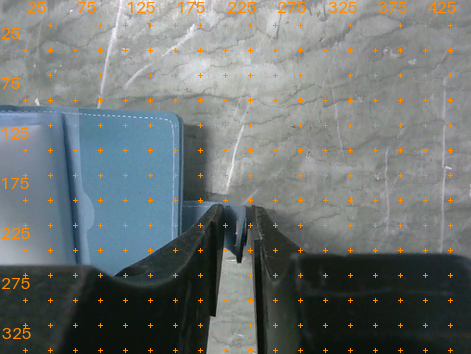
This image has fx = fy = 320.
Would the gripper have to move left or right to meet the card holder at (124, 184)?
Left, I think.

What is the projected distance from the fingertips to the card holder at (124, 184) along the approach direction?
Around 1.3 centimeters to go.

